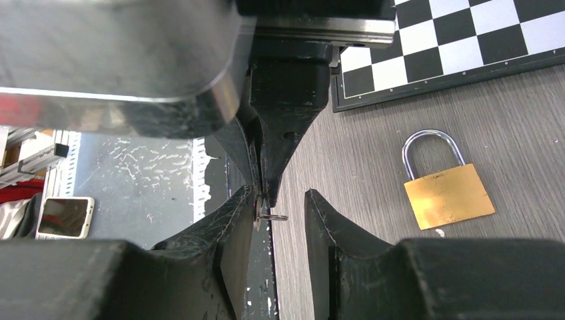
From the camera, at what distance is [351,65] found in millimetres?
354

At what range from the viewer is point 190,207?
1.445 ft

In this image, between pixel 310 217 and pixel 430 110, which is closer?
pixel 310 217

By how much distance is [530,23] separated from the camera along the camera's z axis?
275 millimetres

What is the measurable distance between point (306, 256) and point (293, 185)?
0.089m

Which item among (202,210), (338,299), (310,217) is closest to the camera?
(338,299)

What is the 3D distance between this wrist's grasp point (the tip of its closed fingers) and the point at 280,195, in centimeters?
23.1

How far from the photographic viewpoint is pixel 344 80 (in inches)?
13.89

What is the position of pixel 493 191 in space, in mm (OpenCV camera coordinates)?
(201, 29, 274)

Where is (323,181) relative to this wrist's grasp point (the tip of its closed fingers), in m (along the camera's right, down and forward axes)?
(0.052, 0.008, 0.206)

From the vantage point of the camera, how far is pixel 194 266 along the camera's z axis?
51mm

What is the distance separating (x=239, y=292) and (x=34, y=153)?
844 millimetres

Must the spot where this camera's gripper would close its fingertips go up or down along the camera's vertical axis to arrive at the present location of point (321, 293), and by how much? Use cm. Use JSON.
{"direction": "down", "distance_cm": 2.2}

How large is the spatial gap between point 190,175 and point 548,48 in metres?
0.454

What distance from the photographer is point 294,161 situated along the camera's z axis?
0.380 meters

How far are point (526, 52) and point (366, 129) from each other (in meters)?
0.164

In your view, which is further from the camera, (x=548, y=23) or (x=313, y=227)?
(x=548, y=23)

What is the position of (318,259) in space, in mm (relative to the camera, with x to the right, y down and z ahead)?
(11, 31, 90)

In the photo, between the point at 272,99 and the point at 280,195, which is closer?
the point at 272,99

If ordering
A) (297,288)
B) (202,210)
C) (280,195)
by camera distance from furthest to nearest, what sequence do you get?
1. (202,210)
2. (280,195)
3. (297,288)

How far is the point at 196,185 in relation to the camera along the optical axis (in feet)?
1.461

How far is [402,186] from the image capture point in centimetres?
31.3

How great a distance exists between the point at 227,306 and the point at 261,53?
7.2 cm

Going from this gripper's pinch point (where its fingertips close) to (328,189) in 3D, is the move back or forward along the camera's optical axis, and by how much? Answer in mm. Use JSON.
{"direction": "forward", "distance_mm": 201}

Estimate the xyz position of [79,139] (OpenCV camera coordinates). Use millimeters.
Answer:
(-456, -49, 636)

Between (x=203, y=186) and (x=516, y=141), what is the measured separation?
38.8cm

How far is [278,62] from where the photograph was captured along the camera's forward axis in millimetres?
81
